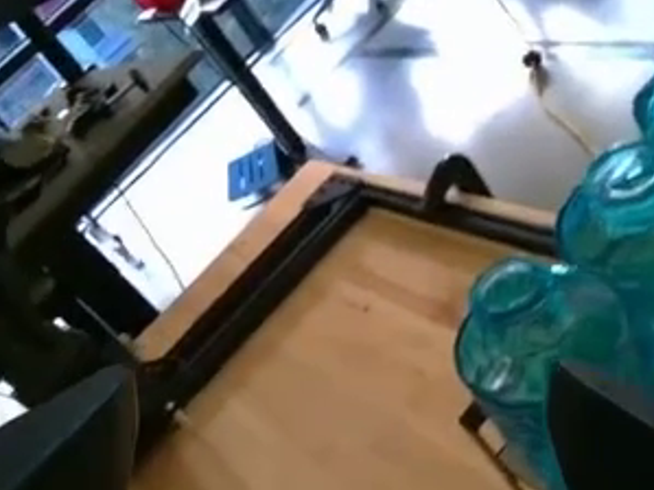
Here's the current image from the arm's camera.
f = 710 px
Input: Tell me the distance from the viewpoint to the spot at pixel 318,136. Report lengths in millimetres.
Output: 3029
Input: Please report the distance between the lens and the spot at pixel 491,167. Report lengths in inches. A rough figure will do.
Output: 88
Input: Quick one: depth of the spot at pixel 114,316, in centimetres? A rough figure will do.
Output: 110
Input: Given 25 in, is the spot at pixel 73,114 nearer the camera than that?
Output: no
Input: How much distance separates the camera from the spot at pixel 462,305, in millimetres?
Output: 622
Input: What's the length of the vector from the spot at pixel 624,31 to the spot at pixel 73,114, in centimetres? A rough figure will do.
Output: 188
